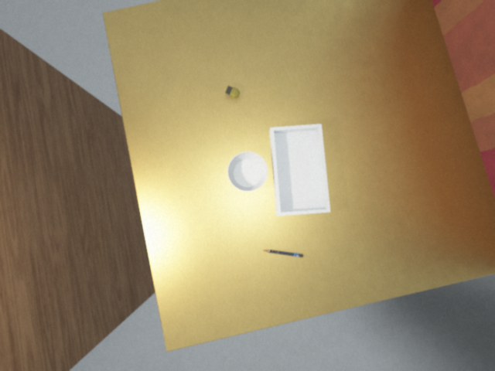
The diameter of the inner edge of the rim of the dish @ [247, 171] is 86 mm.
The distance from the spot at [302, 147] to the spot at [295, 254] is 245 mm.
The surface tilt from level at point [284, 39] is 0 degrees.
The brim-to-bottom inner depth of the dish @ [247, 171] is 26 mm.
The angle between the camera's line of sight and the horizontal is 85 degrees.
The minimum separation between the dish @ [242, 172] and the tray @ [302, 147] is 15 mm.
